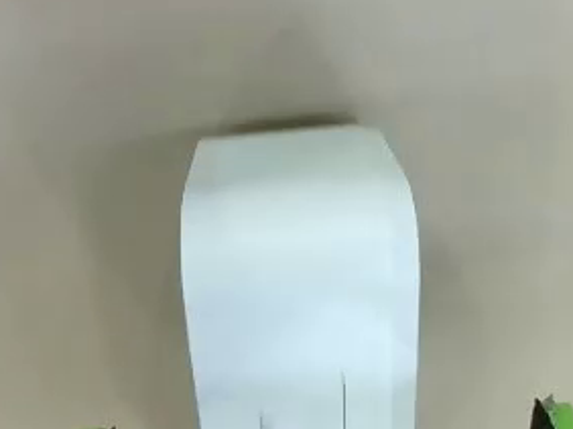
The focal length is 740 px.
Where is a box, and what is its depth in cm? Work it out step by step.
Location: (299, 369)
Edge pixels: (194, 384), (415, 384)
Size in the image = 415 - 194 = 221 px
Physical size ≈ 4.6 cm
Distance = focal length × physical size / size in the image = 740 × 4.6 / 221 = 15.4 cm
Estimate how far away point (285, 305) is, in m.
0.143
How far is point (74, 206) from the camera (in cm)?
21.1
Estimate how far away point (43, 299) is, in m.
0.221
